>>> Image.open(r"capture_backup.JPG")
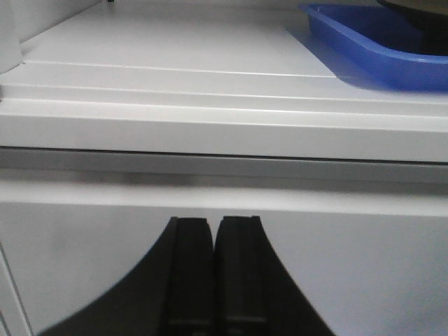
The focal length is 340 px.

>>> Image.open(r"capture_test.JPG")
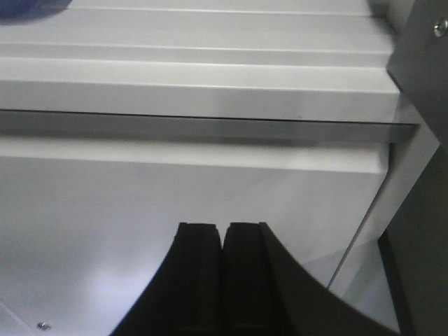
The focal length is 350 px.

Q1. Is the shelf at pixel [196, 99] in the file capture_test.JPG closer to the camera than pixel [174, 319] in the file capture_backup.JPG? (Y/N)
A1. N

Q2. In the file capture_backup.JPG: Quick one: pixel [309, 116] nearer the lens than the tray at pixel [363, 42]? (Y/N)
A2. Y

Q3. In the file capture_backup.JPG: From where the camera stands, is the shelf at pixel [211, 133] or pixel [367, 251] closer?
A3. the shelf at pixel [211, 133]

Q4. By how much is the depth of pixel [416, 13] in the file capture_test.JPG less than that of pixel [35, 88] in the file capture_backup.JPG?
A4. 33 mm

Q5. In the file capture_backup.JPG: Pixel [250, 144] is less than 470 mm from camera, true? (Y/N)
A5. Y

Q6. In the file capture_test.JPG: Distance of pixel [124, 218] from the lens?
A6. 289 mm

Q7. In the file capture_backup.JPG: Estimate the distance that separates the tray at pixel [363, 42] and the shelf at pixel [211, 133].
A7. 155 mm

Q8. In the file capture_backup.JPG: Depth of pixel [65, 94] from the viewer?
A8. 227 mm

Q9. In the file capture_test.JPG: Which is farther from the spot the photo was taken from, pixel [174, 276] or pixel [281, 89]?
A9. pixel [281, 89]

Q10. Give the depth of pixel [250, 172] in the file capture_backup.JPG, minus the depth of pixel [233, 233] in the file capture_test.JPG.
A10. 119 mm

